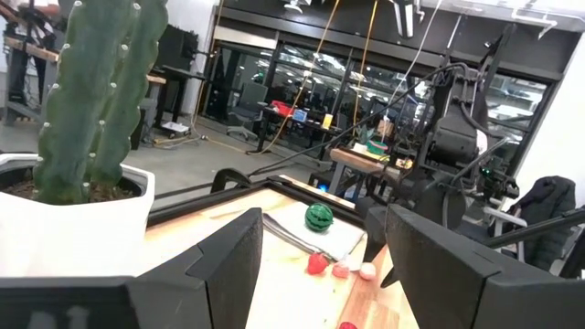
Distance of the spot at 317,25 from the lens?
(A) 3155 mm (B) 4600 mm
B
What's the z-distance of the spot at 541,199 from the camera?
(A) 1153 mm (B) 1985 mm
B
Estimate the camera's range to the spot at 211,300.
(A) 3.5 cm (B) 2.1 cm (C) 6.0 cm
C
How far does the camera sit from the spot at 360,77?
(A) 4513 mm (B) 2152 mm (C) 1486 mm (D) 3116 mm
A
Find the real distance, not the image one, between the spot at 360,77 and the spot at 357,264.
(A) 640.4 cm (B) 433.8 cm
B
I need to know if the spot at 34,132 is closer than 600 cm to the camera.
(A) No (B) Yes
B
